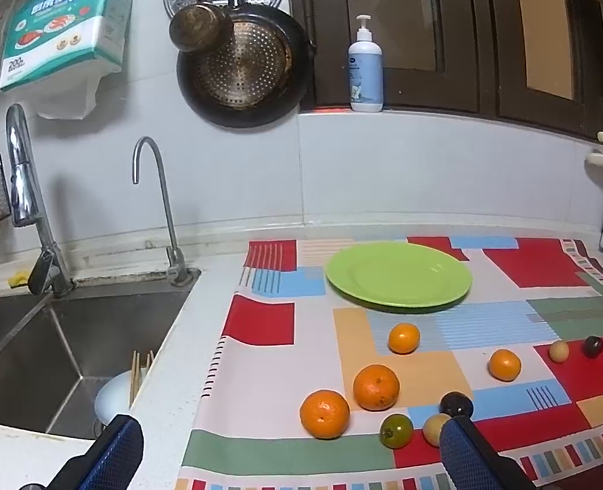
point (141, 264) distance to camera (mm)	657
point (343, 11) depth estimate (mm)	587
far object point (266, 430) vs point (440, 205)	point (440, 205)
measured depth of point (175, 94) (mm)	578
